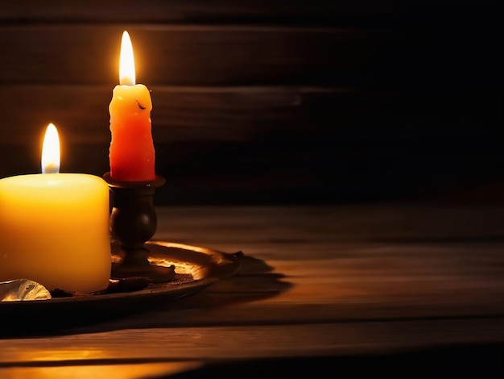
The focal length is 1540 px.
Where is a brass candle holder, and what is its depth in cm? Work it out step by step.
Pixel: (135, 228)
Endpoints: (129, 181), (142, 276)
Size in the image = √((142 − 129)² + (276 − 181)²) = 96 px
True size ≈ 4.9 cm
Distance = focal length × true size / size in the image = 1540 × 4.9 / 96 = 78.6 cm
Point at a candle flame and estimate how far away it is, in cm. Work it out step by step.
Pixel: (126, 61)
Endpoints: (126, 31), (127, 85)
Size in the image = √((127 − 126)² + (85 − 31)²) = 54 px
True size ≈ 2.8 cm
Distance = focal length × true size / size in the image = 1540 × 2.8 / 54 = 79.9 cm
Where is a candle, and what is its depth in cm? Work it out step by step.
Pixel: (130, 124)
Endpoints: (125, 31), (133, 181)
Size in the image = √((133 − 125)² + (181 − 31)²) = 150 px
True size ≈ 7.8 cm
Distance = focal length × true size / size in the image = 1540 × 7.8 / 150 = 80.1 cm
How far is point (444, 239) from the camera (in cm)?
96.4
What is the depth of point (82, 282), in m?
0.759
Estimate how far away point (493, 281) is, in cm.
84.0
